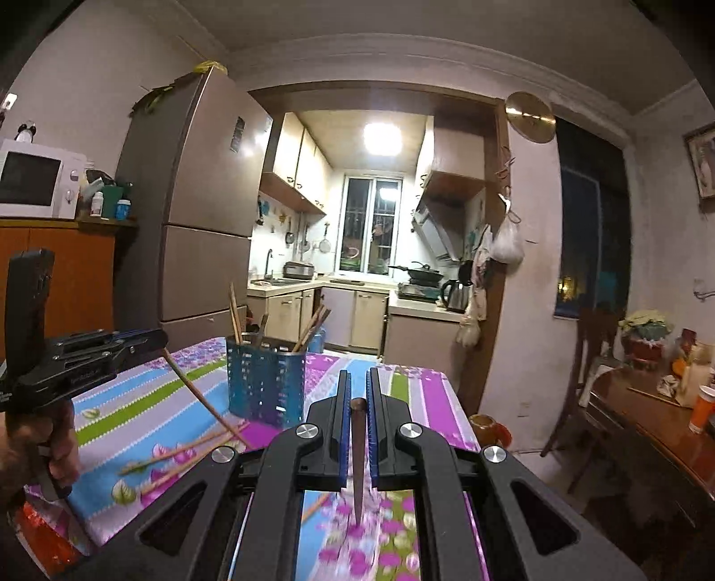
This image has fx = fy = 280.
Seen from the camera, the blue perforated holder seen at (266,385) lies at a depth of 0.42 metres.
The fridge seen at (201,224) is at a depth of 0.93 metres.
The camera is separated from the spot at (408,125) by 2.05 metres.
